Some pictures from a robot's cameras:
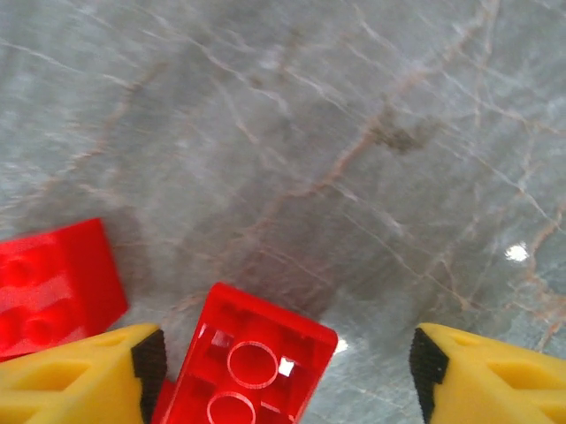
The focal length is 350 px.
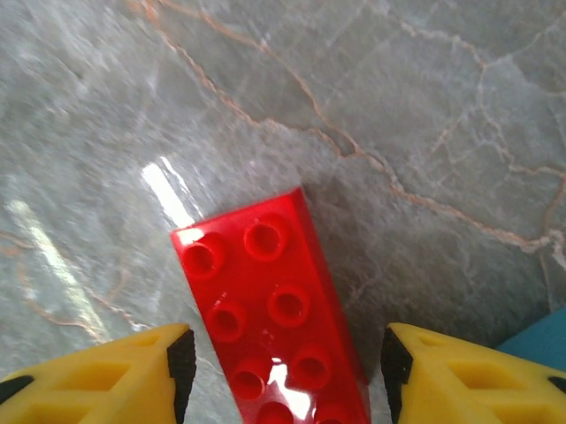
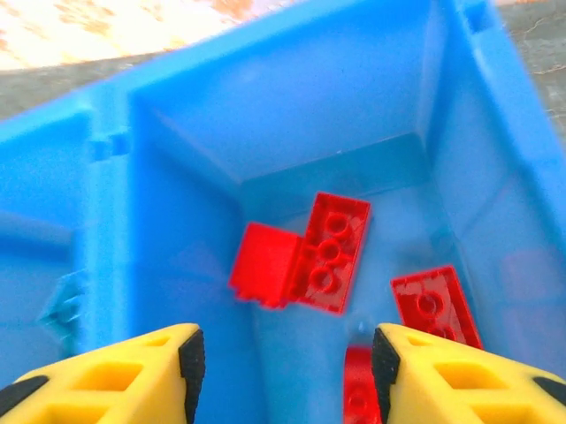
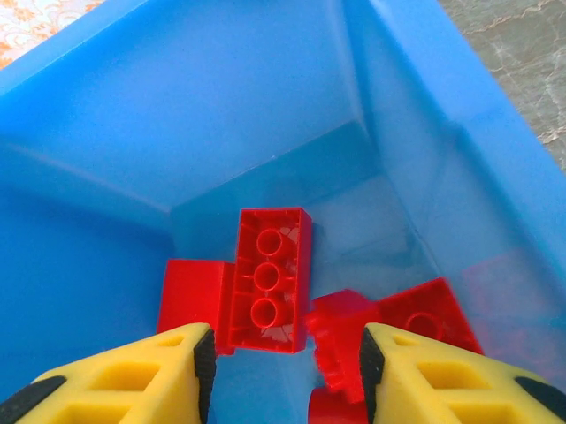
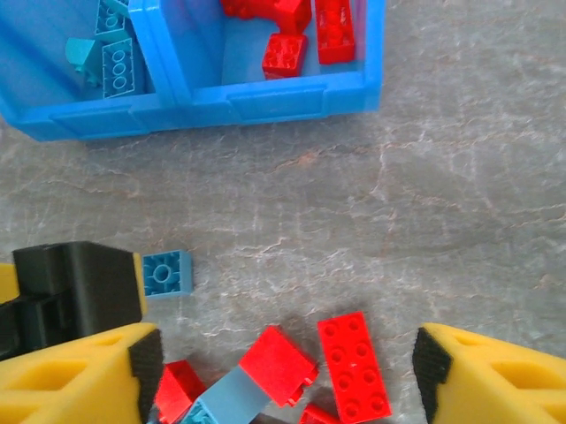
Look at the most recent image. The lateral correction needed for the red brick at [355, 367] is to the right.
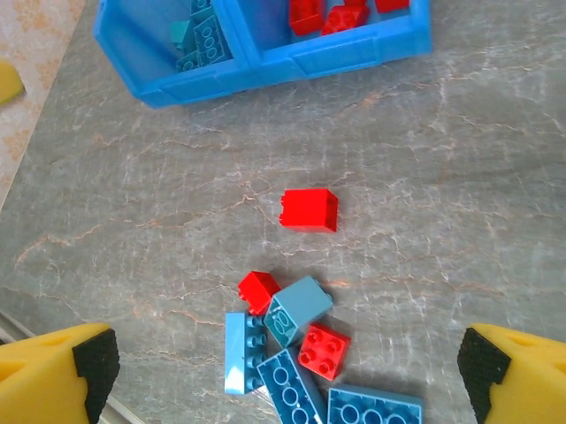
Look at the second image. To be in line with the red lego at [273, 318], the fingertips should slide 0.003 m left.
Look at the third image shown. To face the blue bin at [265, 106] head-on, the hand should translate 0.011 m left and 0.043 m up.
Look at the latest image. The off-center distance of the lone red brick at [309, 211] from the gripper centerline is 0.018 m right.
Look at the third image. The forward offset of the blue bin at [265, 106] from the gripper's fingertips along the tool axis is 0.109 m.
